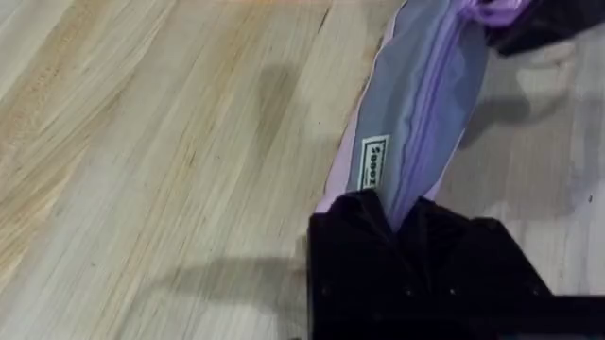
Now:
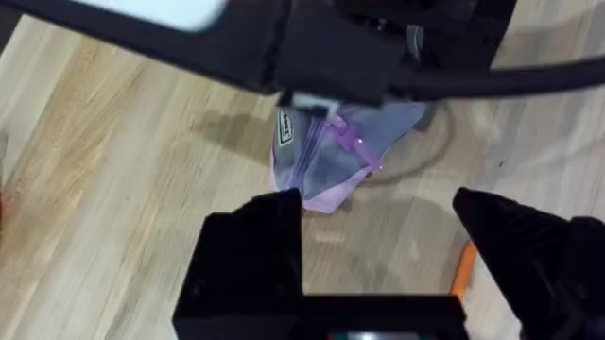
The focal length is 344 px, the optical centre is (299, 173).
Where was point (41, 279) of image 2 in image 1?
out of view
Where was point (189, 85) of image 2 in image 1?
[187, 108]
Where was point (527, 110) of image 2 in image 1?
[603, 133]
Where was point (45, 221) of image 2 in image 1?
out of view
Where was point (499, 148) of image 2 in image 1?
[584, 179]
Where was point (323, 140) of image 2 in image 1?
moved
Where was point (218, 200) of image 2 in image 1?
[232, 261]
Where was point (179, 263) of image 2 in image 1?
out of view
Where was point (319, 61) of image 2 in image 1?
moved
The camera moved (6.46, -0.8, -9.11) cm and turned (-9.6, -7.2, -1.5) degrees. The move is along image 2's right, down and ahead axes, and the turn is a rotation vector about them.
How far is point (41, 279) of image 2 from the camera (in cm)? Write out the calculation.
Same point in image 1: out of view, so can't triangulate
Depth by eye ~ 35.7 cm
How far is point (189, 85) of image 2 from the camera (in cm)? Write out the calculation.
Same point in image 1: (187, 108)
Lens distortion: small
Without the rotation = (187, 108) rotated by (9.6, 7.2, 1.5) degrees = (232, 46)
Shift in x = 232 - 189 = 43 px
Pixels from centre = 232 - 299 = -67 px
Depth = (focal length * move right - pixels from centre * move ahead) / shift = (344 * 6.46 - (-67) * (-9.11)) / 43 = (2222.24 - 610.37) / 43 = 1611.87 / 43 = 37.5 cm
